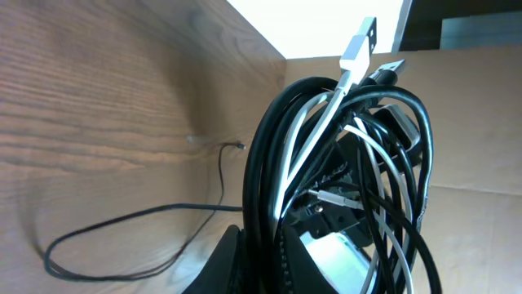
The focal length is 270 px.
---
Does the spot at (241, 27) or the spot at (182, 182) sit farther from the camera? spot at (241, 27)
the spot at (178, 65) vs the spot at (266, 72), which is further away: spot at (266, 72)
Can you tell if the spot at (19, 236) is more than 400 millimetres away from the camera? no
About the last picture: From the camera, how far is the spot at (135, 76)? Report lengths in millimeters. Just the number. 373
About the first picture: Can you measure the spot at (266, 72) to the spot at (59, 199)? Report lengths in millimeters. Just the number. 648
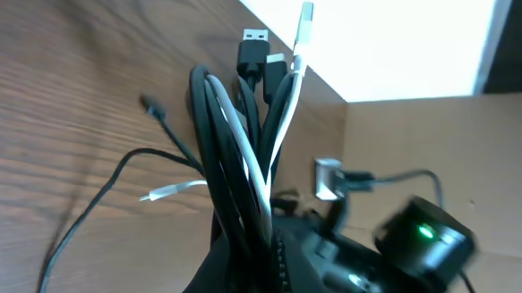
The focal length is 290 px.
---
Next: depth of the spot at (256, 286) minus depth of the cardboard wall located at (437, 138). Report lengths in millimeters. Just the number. -768
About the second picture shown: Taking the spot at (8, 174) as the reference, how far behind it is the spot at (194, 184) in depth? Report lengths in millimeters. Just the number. 178
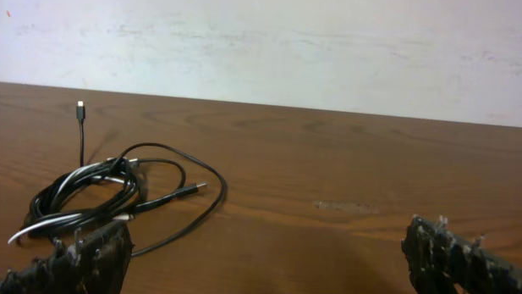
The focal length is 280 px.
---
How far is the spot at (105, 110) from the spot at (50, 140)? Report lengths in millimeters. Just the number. 133
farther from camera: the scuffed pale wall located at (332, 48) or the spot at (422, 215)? scuffed pale wall located at (332, 48)
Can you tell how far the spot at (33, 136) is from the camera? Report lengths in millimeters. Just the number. 486
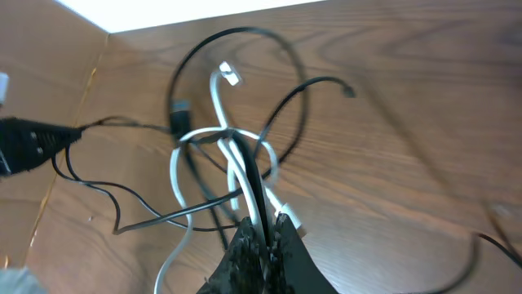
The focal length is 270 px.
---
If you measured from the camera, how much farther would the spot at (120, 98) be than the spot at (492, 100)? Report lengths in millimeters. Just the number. 452
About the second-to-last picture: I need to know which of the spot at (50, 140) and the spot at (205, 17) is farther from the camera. spot at (205, 17)
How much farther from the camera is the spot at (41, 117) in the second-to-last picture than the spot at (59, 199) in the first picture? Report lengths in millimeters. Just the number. 257
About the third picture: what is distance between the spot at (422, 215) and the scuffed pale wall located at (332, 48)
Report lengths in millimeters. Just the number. 353
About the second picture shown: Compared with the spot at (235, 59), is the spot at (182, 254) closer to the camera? yes
